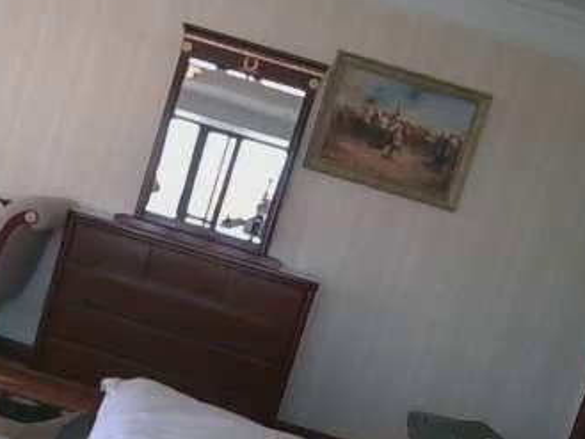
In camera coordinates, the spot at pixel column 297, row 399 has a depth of 3.62 metres.
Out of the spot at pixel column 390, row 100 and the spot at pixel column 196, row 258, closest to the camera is the spot at pixel column 196, row 258.
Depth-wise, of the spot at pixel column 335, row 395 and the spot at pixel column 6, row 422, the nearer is the spot at pixel column 6, row 422.
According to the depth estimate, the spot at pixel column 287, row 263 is 3.61 metres from the camera.
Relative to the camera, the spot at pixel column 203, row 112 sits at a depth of 3.51 metres.
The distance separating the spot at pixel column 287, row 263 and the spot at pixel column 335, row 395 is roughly 0.73 metres.
